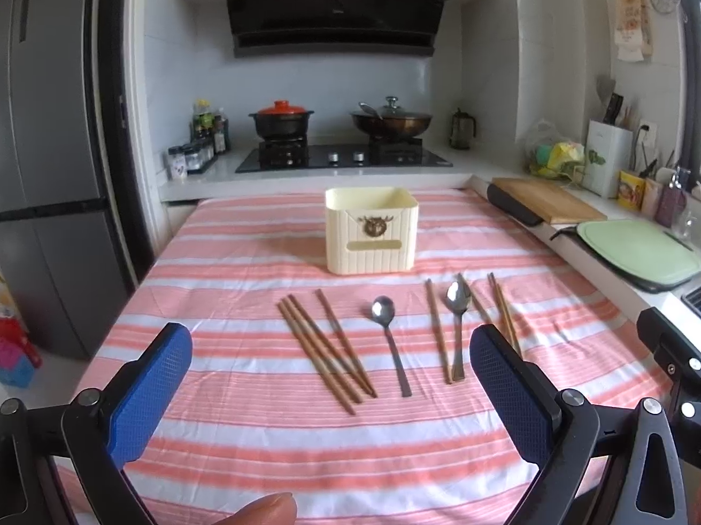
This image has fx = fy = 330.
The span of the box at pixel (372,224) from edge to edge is 15.7cm.
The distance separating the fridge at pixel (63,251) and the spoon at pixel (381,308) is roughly 119.1cm.
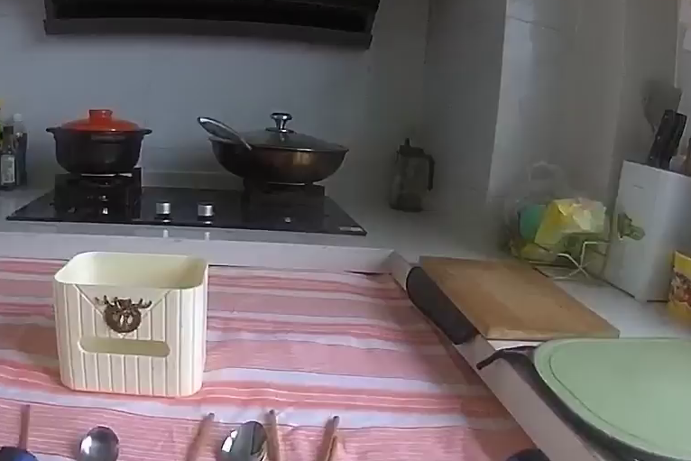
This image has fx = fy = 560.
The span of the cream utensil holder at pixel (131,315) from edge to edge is 16.3cm.
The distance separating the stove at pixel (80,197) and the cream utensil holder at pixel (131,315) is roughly 74.4cm.
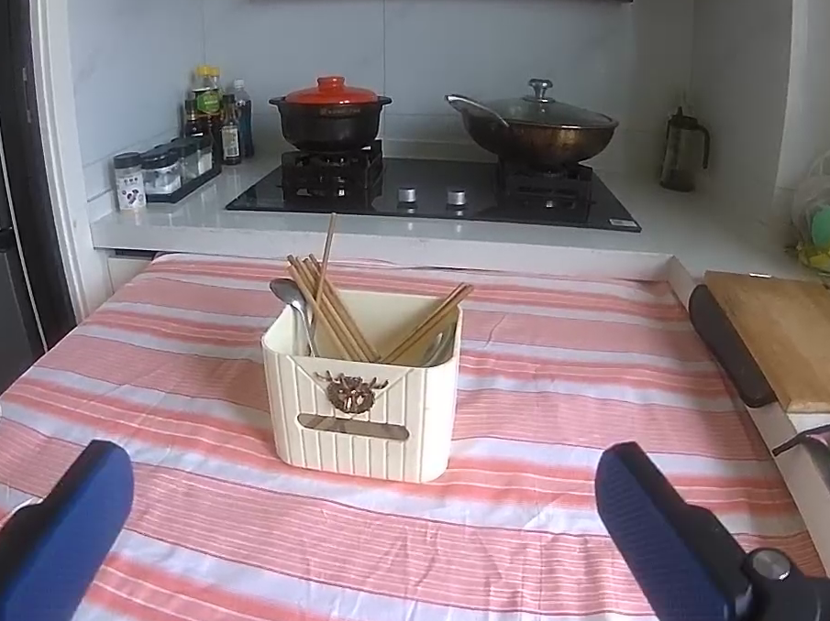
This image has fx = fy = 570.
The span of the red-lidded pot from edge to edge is 20.3cm.
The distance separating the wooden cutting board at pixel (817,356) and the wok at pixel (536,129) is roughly 61.9cm.
